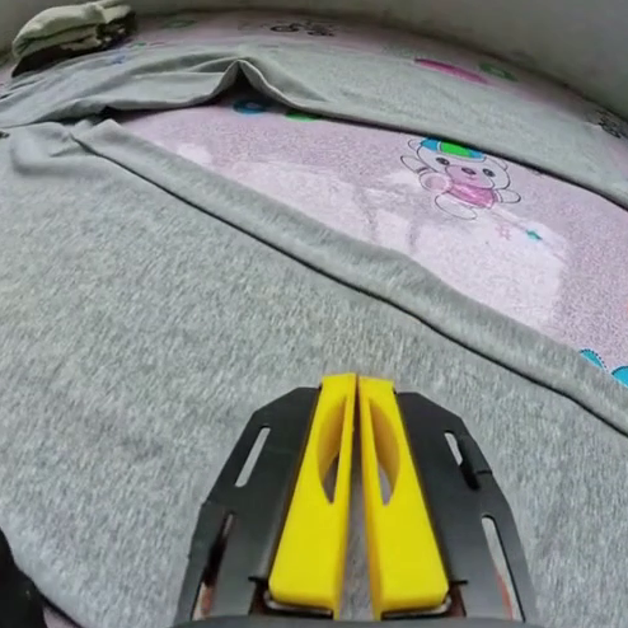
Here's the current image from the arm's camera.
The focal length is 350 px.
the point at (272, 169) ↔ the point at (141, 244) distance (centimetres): 13.3
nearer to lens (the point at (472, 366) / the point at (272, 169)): point at (472, 366)
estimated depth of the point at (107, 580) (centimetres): 12.7
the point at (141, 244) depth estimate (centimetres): 24.8
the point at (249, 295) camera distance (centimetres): 22.5
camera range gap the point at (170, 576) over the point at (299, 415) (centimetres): 3.6
